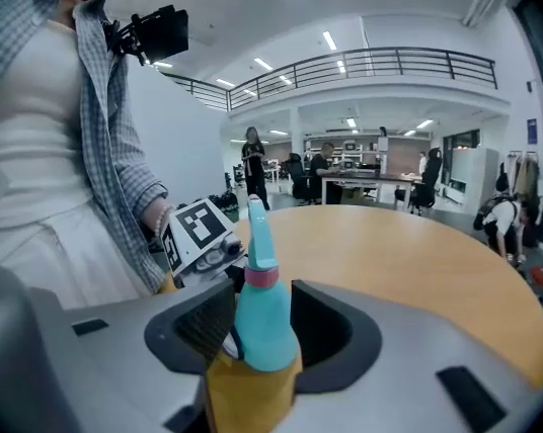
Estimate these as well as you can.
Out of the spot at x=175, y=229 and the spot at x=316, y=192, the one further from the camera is the spot at x=316, y=192.
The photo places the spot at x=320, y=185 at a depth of 2281 mm.
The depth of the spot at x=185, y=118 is 1960 mm.
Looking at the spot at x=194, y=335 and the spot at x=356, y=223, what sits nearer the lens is the spot at x=194, y=335.
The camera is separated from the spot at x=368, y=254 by 348 mm.
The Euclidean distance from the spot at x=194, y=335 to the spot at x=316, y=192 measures 2454 mm.
